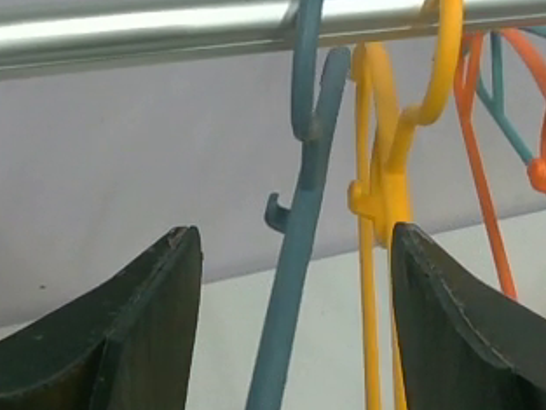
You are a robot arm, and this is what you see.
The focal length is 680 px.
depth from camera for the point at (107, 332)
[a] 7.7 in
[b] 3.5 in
b
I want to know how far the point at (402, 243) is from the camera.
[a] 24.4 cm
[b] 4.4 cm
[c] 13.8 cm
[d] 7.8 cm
c
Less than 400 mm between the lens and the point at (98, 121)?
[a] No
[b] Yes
a
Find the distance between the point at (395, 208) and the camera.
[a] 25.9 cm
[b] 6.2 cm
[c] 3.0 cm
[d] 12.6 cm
a
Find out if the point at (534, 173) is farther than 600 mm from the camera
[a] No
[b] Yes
a
